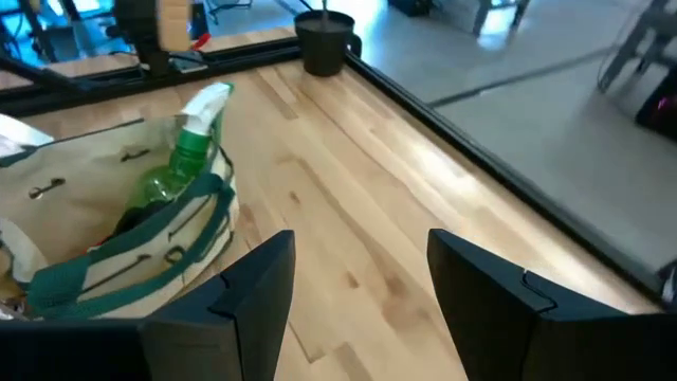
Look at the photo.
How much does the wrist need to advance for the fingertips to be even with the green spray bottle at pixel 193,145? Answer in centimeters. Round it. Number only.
23
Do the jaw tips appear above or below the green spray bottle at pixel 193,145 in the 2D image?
below
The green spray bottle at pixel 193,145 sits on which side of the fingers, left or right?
left
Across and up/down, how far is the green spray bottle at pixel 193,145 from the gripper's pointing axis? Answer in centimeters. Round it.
15 left and 2 down
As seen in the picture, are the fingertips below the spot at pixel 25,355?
no
